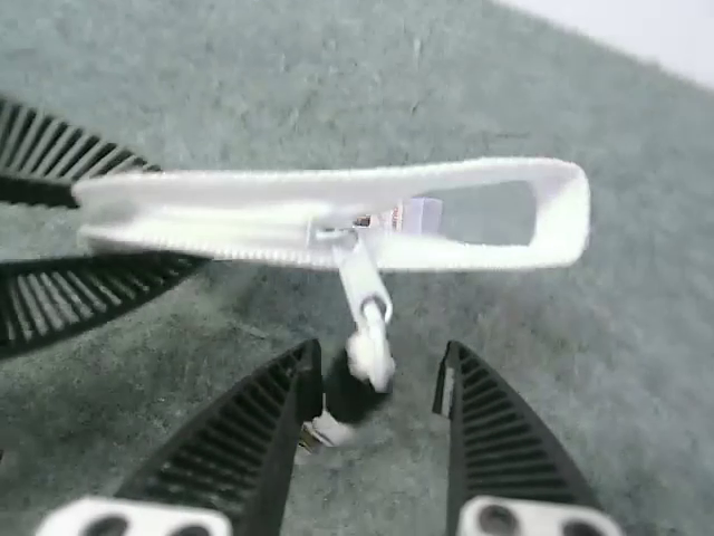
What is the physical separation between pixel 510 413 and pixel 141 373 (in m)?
0.230

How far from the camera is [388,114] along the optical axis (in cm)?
42.3

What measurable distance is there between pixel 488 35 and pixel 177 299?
373mm

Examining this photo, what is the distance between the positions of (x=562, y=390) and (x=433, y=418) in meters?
0.074

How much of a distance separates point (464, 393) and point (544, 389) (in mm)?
181

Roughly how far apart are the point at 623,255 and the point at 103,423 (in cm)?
34.3

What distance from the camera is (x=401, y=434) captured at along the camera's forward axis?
10.41 inches

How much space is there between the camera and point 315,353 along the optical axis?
0.415 ft

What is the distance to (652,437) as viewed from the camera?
267mm

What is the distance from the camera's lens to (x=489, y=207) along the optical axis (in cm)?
33.9

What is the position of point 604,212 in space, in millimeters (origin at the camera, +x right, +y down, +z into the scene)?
(176, -42, 375)

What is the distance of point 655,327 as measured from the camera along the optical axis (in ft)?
1.068

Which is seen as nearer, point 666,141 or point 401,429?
point 401,429

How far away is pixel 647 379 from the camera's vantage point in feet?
0.968

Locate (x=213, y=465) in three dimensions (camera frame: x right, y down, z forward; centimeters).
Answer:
(-2.6, 3.3, 8.6)

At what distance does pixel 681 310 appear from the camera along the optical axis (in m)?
0.336

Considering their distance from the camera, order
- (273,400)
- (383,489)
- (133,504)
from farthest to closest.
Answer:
(383,489) → (273,400) → (133,504)

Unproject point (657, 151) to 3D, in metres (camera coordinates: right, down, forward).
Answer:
(0.236, -0.095, 0.411)

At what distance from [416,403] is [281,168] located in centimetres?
21.2

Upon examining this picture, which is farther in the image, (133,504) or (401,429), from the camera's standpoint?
(401,429)

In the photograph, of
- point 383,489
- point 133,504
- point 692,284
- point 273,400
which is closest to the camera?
point 133,504

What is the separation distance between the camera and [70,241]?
32.3 centimetres
